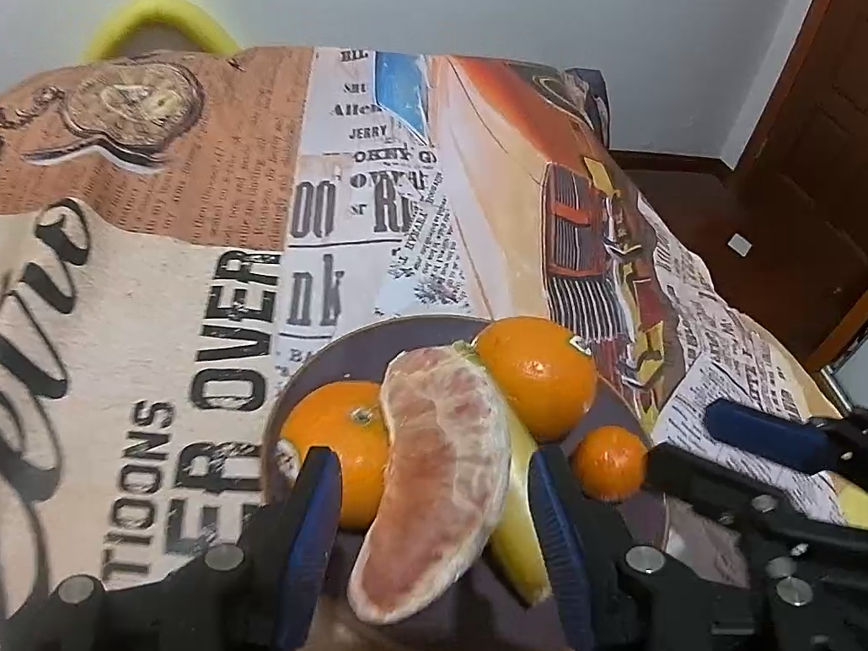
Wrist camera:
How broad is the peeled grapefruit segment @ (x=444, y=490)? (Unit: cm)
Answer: Maybe 4.4 cm.
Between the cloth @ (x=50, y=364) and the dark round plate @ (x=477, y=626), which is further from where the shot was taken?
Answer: I'd go with the cloth.
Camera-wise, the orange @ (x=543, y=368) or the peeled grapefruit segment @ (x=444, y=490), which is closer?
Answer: That would be the peeled grapefruit segment.
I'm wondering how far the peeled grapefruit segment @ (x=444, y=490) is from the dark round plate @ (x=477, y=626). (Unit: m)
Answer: Approximately 0.064 m.
